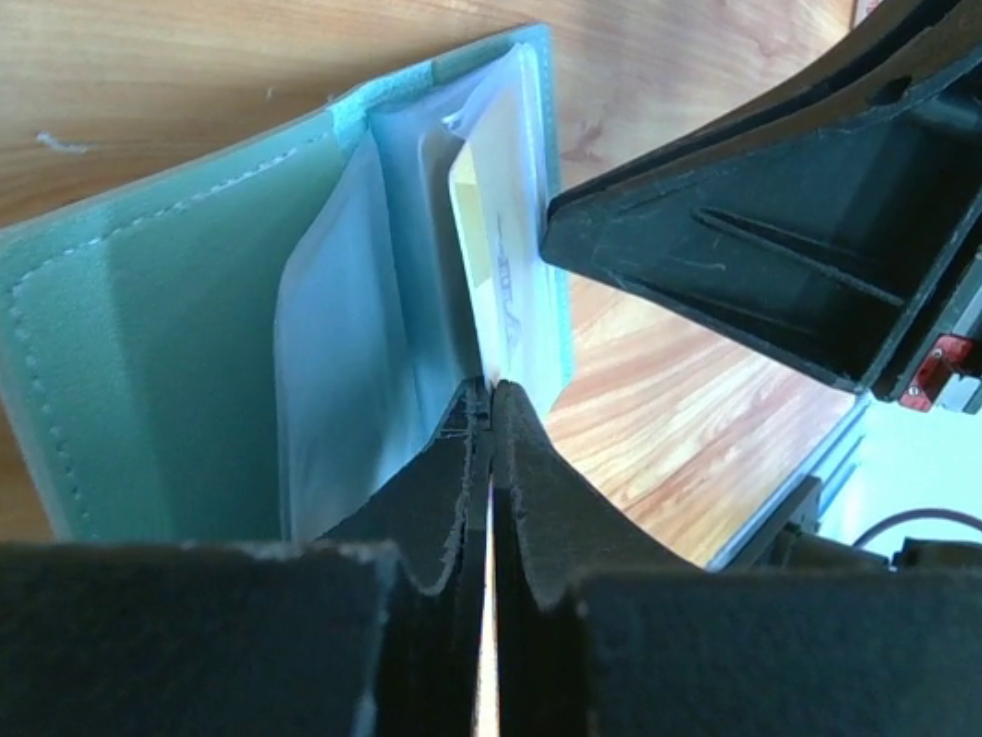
the wallet at 225,314 depth value (inches) ... 4.7
gripper lateral delta to the wallet at 225,314 (inches) ... left: 1.6
